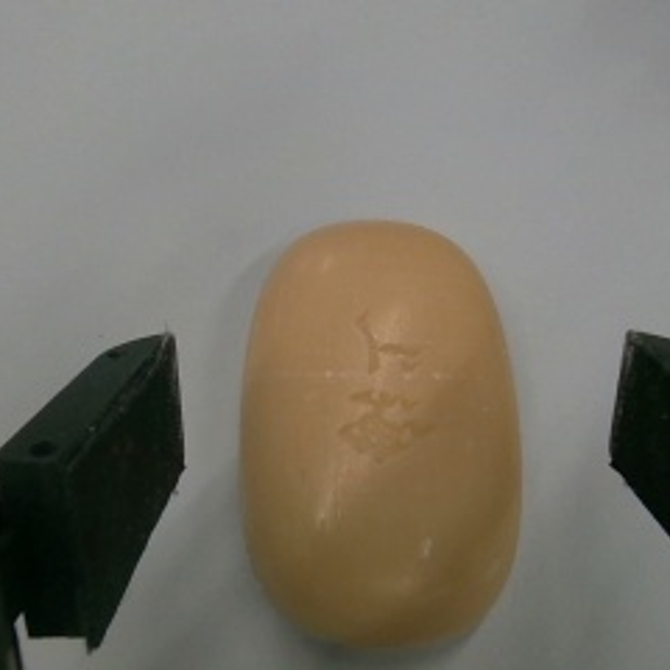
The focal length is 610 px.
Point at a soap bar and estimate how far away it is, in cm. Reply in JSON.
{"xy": [378, 403], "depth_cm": 11.7}
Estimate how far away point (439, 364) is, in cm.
12.1
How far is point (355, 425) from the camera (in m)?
0.115
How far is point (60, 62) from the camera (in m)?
0.187
